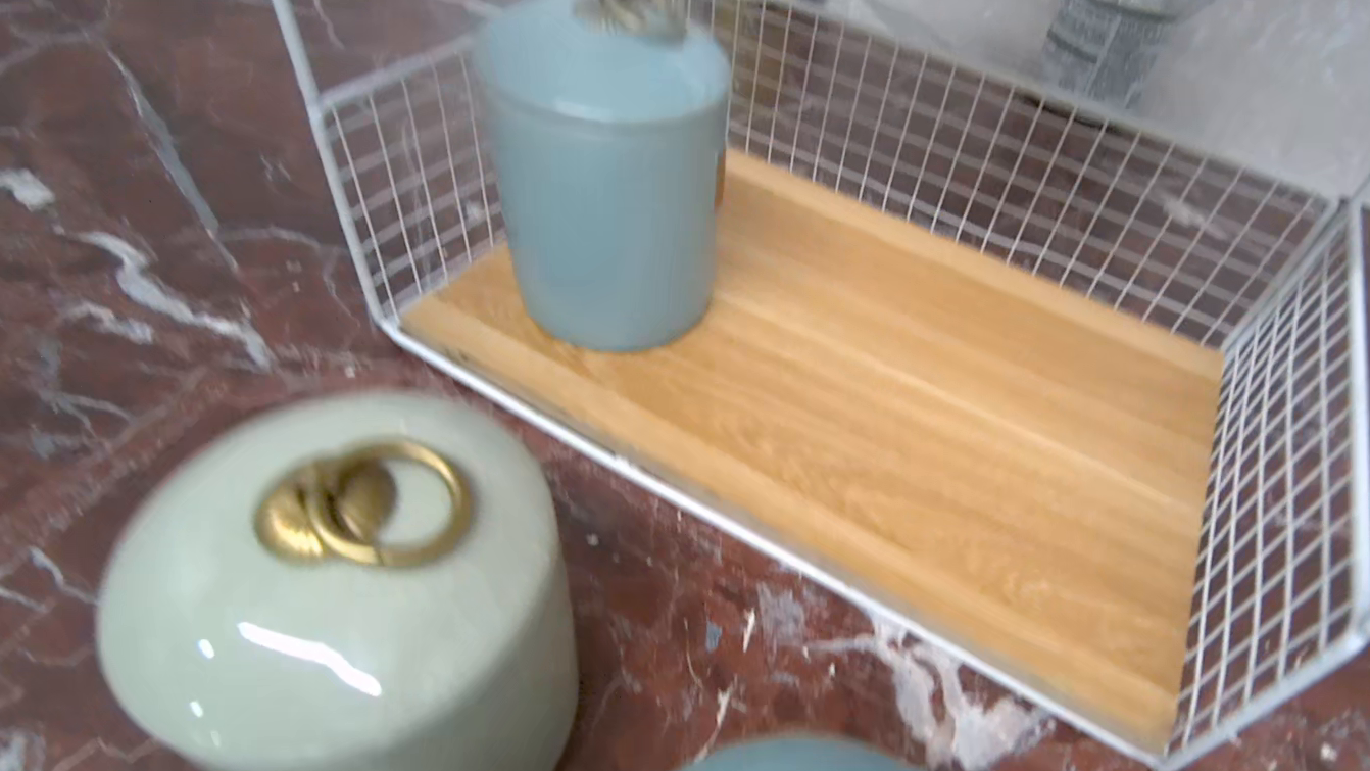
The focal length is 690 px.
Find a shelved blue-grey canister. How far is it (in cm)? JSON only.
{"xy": [606, 82], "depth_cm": 20.2}
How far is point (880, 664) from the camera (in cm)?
21.3
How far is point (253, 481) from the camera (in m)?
0.121
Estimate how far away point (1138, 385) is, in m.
0.288
